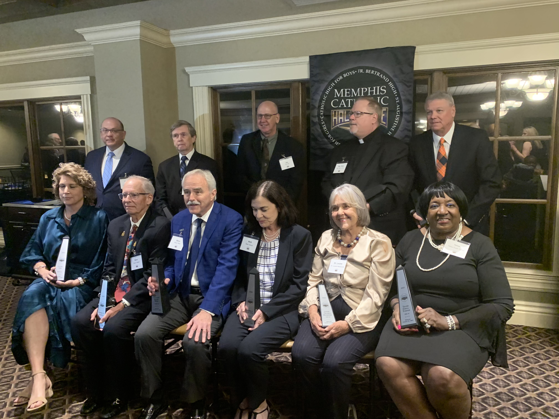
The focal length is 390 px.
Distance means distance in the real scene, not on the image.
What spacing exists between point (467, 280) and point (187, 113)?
10.1ft

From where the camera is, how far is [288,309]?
2162mm

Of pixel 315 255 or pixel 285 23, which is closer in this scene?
pixel 315 255

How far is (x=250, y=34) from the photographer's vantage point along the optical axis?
11.8ft

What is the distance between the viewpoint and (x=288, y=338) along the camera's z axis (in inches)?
81.4

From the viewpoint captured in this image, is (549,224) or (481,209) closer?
(481,209)

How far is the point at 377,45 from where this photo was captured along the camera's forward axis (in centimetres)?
325

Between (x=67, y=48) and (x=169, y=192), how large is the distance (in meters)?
2.28

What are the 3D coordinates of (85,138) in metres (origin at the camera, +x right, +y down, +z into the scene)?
(-2.13, -0.78, 4.31)

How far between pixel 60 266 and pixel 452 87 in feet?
10.4

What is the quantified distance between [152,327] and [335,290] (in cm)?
100

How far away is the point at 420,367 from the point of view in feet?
5.90

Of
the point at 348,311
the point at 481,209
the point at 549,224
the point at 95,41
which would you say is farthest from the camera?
the point at 95,41

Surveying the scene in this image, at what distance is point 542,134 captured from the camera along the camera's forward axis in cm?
302

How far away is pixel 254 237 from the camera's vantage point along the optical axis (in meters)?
2.24

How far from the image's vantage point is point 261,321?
2.08 m

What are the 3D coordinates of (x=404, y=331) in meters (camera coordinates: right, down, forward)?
(0.59, 0.58, 1.86)

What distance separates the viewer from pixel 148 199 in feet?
8.04

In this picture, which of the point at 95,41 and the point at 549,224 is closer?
the point at 549,224

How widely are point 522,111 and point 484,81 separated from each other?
14.5 inches

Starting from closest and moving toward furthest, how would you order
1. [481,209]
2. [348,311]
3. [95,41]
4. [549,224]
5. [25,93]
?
[348,311], [481,209], [549,224], [95,41], [25,93]

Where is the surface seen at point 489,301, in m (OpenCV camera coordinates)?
(0.97, 0.42, 1.81)

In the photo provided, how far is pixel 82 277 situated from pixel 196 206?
0.88 m
